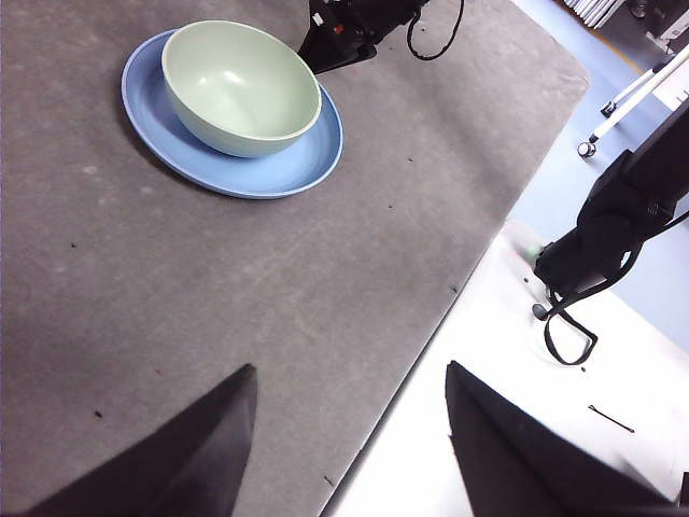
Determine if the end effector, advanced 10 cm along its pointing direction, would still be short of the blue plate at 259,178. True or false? True
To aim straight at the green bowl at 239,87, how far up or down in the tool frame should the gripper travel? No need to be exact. Up: 6 cm
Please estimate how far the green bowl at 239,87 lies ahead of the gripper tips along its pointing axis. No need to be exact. 41 cm
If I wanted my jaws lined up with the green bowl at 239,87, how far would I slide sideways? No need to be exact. Left: 11 cm
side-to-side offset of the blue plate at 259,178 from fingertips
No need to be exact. Left: 9 cm
